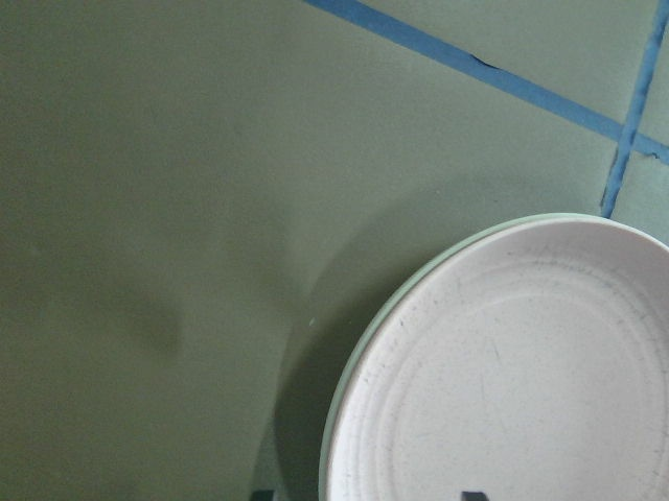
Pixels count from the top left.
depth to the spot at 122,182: 193 mm.
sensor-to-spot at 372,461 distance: 217 mm.
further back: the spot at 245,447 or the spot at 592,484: The spot at 592,484.
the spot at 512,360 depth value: 238 mm.
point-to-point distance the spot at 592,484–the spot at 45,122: 311 mm.
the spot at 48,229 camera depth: 187 mm.
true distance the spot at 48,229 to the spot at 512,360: 213 mm.
